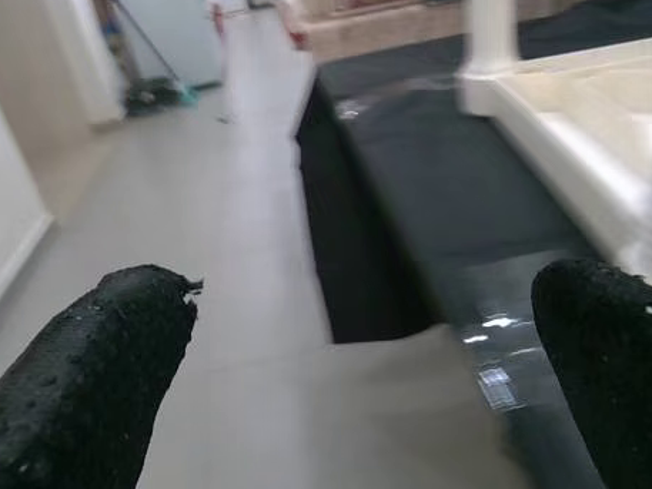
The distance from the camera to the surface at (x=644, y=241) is 23.9 centimetres.
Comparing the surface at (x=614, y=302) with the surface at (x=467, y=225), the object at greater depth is the surface at (x=467, y=225).
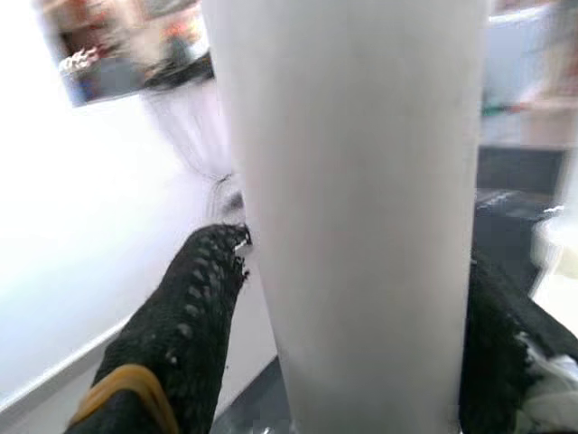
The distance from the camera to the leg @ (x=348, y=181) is 5.2 centimetres.
